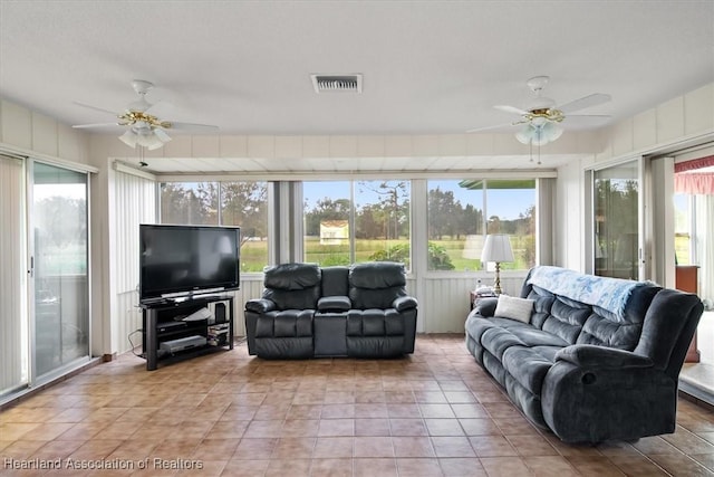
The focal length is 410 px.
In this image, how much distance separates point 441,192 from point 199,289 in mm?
3387

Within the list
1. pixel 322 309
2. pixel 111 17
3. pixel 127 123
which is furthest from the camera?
pixel 322 309

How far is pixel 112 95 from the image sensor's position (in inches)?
127

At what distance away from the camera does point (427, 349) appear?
15.8ft

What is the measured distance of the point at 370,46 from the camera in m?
2.42

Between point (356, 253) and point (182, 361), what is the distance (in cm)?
256

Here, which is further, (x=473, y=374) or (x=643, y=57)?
(x=473, y=374)

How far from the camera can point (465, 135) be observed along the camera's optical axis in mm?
4574

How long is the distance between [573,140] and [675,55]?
1982 mm

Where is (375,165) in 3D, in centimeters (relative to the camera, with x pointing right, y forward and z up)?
(23, 516, 92)

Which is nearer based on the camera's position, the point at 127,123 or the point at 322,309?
the point at 127,123

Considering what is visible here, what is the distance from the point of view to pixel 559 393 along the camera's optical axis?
97.6 inches

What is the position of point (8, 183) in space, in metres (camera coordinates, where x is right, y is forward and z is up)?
(-2.92, 3.41, 0.46)

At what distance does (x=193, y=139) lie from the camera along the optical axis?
15.0ft

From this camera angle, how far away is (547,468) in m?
2.32

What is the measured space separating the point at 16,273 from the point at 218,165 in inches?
90.7

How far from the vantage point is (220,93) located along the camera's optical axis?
127 inches

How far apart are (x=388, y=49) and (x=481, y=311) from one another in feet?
9.74

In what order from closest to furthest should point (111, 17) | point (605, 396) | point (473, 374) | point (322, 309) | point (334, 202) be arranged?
point (111, 17), point (605, 396), point (473, 374), point (322, 309), point (334, 202)

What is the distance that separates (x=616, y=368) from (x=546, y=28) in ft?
6.68

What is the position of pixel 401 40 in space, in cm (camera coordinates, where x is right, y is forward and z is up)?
(25, 235, 114)

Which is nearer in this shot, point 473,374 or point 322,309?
point 473,374

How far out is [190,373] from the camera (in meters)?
4.04
